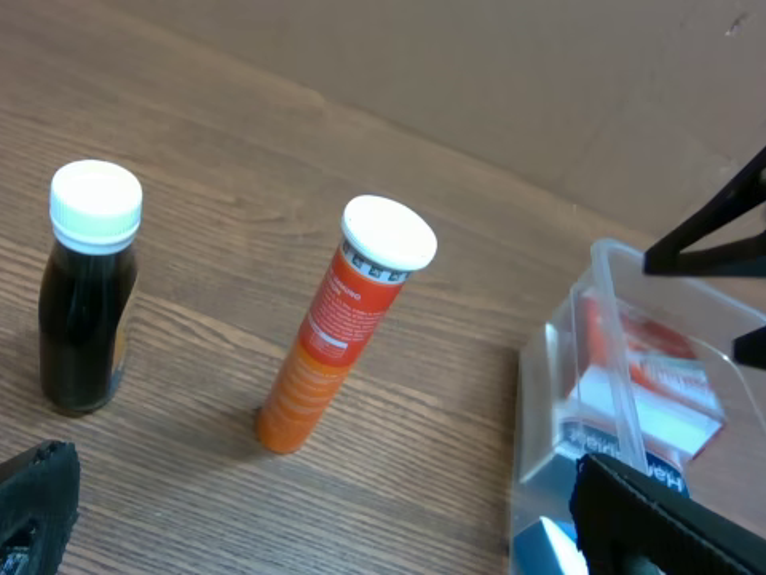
The remaining forward travel before the fingers are even with the container near (742, 457) is 213 millimetres.
I can touch the white cap near (93, 189) with my fingertips by moving 77 millimetres left, 26 millimetres up and 100 millimetres forward.
To bring the tool in line with the container near (742, 457), nudge it right.
